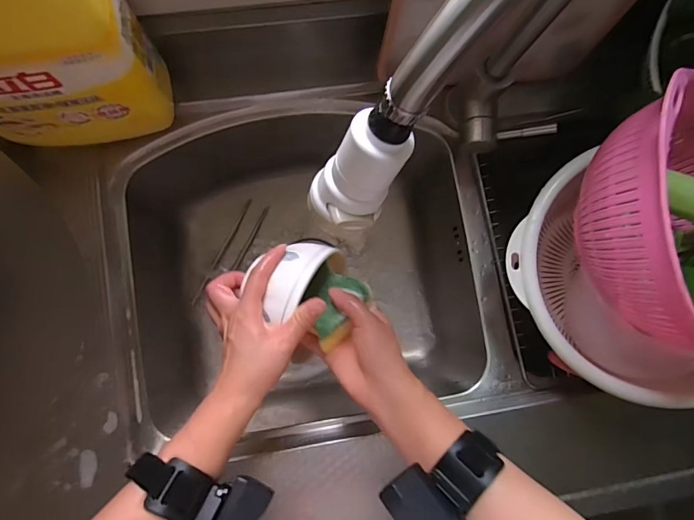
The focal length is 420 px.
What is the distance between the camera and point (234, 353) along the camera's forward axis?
1.163 feet

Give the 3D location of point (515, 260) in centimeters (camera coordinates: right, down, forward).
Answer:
(17.5, 0.0, 44.1)

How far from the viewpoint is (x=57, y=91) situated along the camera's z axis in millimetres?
351

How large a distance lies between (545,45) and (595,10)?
53mm

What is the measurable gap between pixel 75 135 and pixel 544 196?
483 millimetres

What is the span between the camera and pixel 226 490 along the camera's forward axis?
327mm

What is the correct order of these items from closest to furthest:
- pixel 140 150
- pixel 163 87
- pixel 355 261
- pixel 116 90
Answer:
pixel 116 90, pixel 163 87, pixel 140 150, pixel 355 261

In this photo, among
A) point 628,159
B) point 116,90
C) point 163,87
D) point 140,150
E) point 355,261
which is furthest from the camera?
point 355,261

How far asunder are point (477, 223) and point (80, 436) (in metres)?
0.494

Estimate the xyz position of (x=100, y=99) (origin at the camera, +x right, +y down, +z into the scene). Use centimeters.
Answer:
(-22.0, -14.3, 37.7)

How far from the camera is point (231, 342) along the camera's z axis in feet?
1.187

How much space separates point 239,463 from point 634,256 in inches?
16.49

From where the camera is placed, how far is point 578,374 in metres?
0.423

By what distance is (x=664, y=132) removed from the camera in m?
0.295

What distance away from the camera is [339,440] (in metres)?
0.465

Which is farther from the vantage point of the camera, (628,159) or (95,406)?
(95,406)

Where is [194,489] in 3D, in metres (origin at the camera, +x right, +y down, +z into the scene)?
(-0.111, 0.168, 0.309)

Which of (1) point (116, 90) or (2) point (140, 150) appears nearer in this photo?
(1) point (116, 90)

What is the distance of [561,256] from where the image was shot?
0.513 meters

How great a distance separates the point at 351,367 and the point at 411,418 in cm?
6.9

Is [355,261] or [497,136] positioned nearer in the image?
[497,136]

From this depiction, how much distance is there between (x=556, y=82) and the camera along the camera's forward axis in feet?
1.711

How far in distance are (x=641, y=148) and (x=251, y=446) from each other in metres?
0.454
